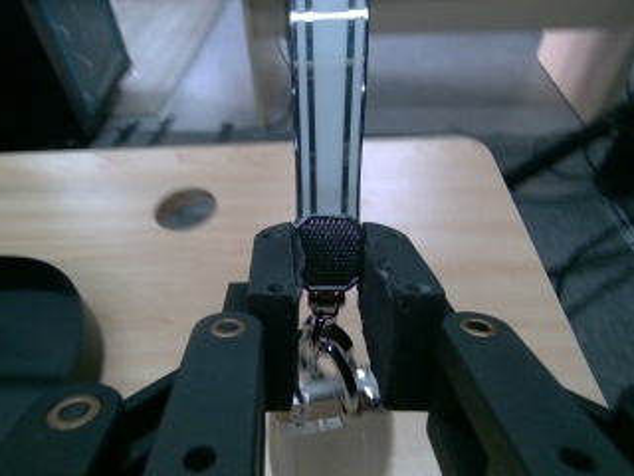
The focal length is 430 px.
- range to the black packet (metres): not in this picture
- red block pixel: no red block in view
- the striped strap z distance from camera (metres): 0.09
